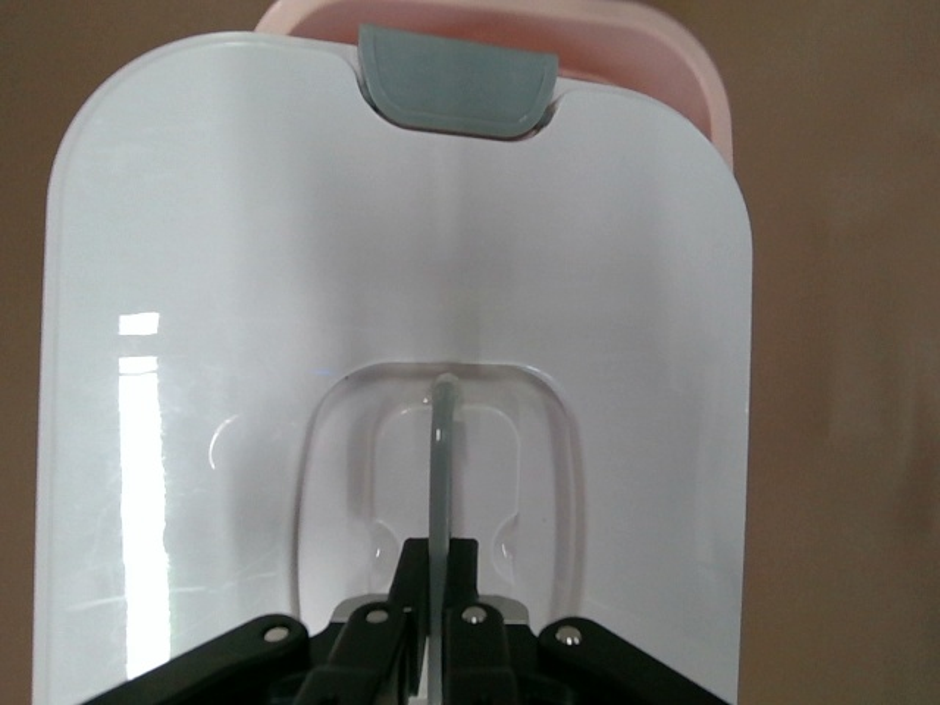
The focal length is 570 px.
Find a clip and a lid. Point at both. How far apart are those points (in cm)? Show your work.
Clip: pixel (457, 85), depth ≈ 18.0 cm
Lid: pixel (219, 293), depth ≈ 17.2 cm
Offset across the image ≈ 9.8 cm
Depth offset = 18.0 − 17.2 = 0.8 cm
Straight-line distance = √(offset across the image² + depth offset²) = √(9.8² + 0.8²) = 9.8 cm
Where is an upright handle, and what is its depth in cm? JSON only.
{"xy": [442, 439], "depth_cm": 17.5}
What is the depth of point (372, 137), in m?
0.18
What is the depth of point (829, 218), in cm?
45.0
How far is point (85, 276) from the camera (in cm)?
15.5
